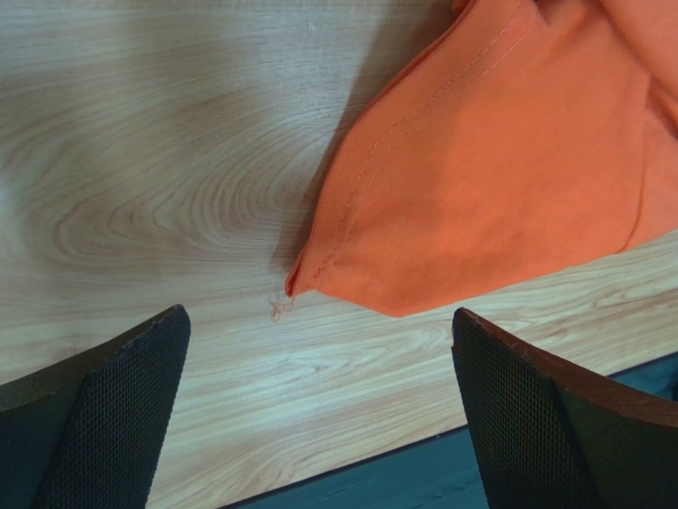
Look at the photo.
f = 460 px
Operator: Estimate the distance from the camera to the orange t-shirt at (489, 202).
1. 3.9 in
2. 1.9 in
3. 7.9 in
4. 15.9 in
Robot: 3
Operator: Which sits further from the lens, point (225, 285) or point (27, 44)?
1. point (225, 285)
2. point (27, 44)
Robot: 1
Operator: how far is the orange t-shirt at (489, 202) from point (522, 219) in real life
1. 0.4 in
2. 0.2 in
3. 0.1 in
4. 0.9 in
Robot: 4
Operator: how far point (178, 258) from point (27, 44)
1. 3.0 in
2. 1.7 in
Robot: 1
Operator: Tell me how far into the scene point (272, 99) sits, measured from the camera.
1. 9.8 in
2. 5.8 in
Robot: 2
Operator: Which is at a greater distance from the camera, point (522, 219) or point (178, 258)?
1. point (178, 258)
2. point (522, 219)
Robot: 2
